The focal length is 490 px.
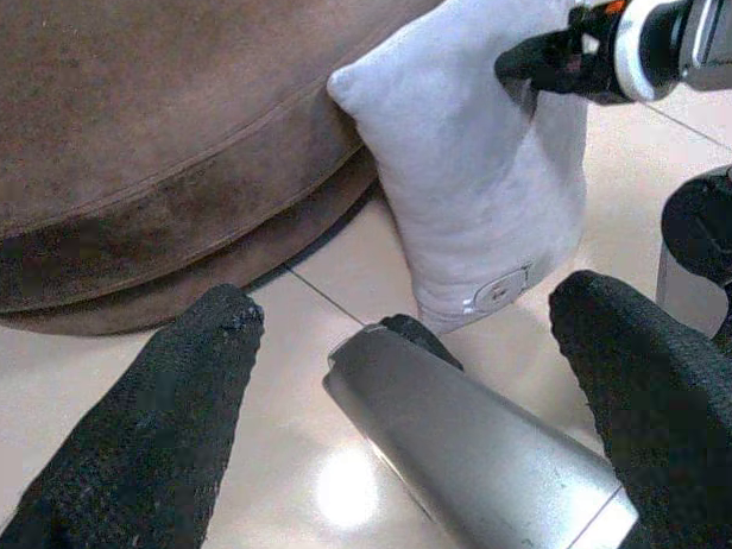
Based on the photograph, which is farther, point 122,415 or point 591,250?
point 591,250

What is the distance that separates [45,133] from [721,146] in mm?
899

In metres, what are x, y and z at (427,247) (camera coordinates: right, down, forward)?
(0.065, -0.029, 0.522)

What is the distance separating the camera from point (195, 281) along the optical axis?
0.55m

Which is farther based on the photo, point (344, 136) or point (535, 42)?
point (344, 136)

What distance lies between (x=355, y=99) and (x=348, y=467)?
1.420 ft

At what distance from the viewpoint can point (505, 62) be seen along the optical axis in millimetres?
386

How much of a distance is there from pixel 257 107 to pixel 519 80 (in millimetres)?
223

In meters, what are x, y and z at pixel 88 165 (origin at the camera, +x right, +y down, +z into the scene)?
(-0.188, -0.074, 0.327)

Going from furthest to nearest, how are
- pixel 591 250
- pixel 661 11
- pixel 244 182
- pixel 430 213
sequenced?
1. pixel 591 250
2. pixel 430 213
3. pixel 244 182
4. pixel 661 11

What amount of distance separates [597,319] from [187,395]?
6.9 cm

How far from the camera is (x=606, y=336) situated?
0.274 ft

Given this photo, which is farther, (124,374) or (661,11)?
(661,11)

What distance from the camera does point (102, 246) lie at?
387mm

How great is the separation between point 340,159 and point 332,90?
106 millimetres

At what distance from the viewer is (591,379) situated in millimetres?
90

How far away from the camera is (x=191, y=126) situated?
0.34 metres

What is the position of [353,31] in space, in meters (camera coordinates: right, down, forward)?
(-0.010, -0.190, 0.378)

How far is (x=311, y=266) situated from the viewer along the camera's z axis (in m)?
0.69

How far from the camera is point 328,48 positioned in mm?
371

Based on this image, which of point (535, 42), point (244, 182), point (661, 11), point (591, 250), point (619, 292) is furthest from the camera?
point (591, 250)

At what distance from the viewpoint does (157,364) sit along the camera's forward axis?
0.231 feet

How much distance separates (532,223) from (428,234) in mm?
122
